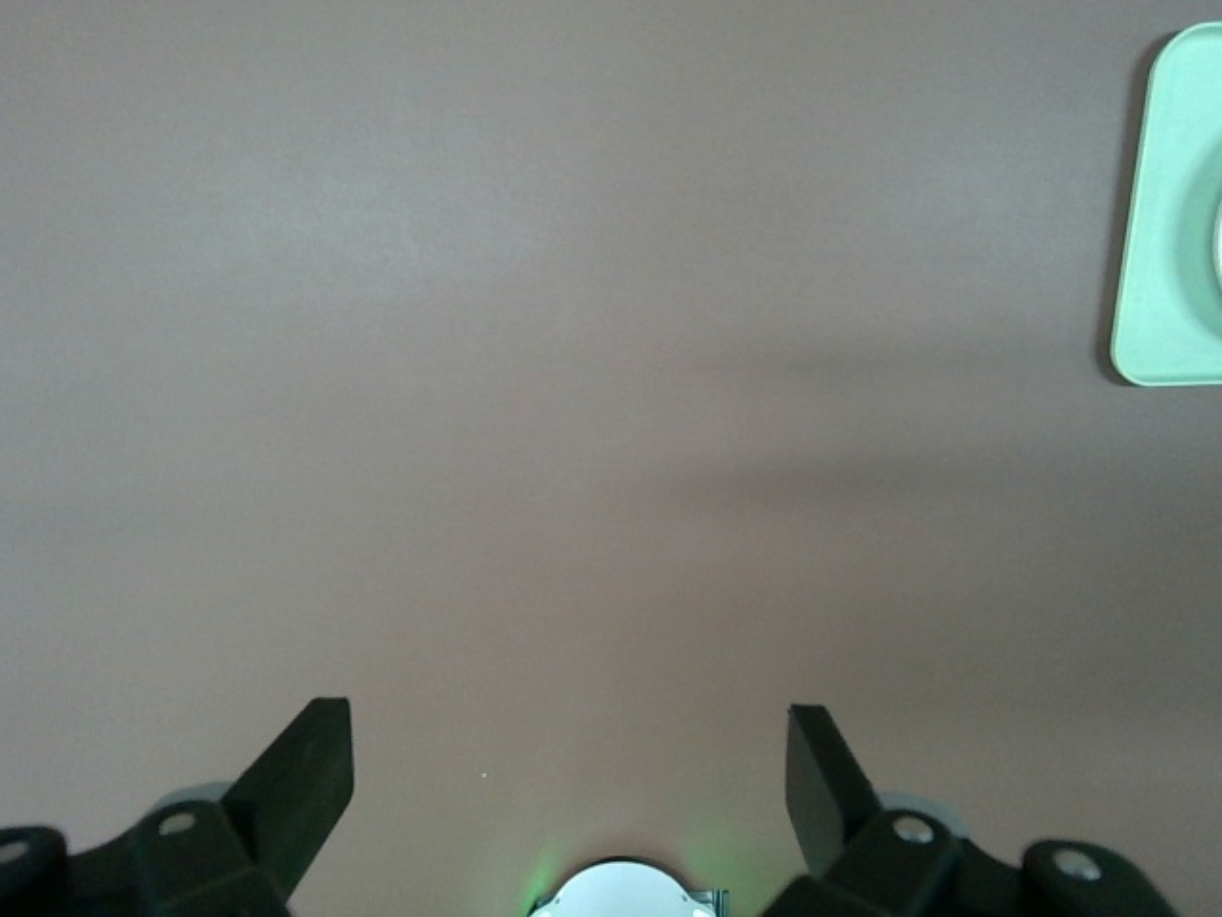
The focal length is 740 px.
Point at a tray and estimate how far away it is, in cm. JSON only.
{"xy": [1169, 300], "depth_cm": 59.0}
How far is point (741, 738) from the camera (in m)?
0.688
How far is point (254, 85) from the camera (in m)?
0.556
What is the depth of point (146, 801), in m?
0.707
